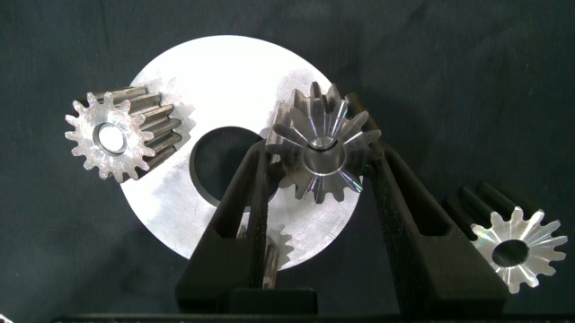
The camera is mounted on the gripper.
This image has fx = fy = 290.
### distance from camera to the larger gear @ (319,154)?
Options: 10.3 cm | 5.8 cm
10.3 cm

### Report the depth value at the smaller gear @ (512,247).
Options: 7.2 cm | 14.3 cm
14.3 cm

### does the camera sit more than 30 cm from the white disc @ (171,212)
Options: No | Yes
No

### What depth does the camera see the surface at (509,173) at?
Options: 30.9 cm | 22.0 cm | 15.6 cm
15.6 cm

### How far is the larger gear @ (319,154) located from the smaller gear @ (512,247)?
Options: 8.2 cm | 5.8 cm | 11.6 cm | 16.5 cm
11.6 cm

### I need to know which is nearer the camera, the surface at (45,306) or the surface at (227,51).
Options: the surface at (227,51) | the surface at (45,306)
the surface at (227,51)

### what depth is the surface at (455,113) at
Options: 4.2 cm | 14.8 cm | 7.9 cm | 27.9 cm
14.8 cm

